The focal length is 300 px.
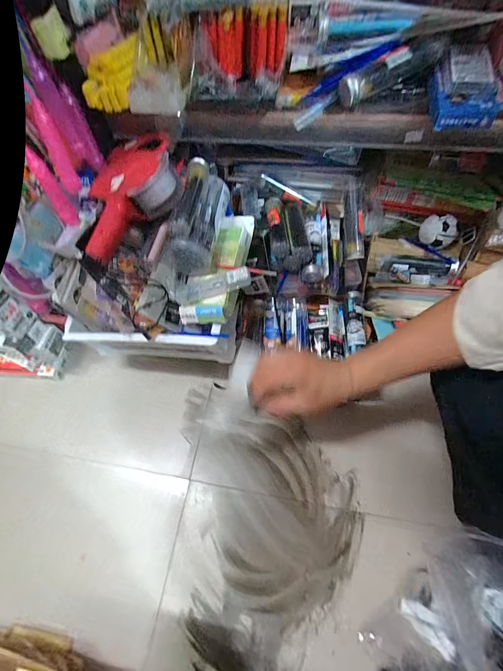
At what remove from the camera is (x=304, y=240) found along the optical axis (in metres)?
0.51

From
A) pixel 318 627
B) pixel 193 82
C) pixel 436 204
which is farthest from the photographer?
pixel 436 204

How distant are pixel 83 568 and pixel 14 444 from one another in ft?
0.92

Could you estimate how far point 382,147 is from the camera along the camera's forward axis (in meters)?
0.43

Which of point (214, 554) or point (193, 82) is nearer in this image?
point (193, 82)

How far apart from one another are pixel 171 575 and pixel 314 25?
83.0 centimetres

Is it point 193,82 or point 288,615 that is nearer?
point 193,82

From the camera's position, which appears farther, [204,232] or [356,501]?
[356,501]

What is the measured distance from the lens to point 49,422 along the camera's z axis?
2.066 feet

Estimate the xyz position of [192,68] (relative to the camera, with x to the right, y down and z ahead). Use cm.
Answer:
(-7.5, -34.1, 38.7)

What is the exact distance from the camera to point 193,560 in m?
0.50

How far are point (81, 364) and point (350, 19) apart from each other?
73.5 cm

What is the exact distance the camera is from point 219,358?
53.5 cm

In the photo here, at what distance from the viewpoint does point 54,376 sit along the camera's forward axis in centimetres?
66.7

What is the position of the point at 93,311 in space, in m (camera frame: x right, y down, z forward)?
(-0.241, -0.038, 0.465)

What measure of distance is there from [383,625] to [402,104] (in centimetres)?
69.4

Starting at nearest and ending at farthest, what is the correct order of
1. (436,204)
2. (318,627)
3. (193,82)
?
1. (193,82)
2. (318,627)
3. (436,204)

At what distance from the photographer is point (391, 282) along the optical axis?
1.795ft

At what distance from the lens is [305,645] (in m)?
0.44

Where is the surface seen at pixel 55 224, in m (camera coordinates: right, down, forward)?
(-0.304, -0.173, 0.472)

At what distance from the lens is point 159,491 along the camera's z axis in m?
0.60

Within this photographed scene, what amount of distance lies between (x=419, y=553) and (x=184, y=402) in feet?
1.56

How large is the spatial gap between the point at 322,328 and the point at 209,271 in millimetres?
221
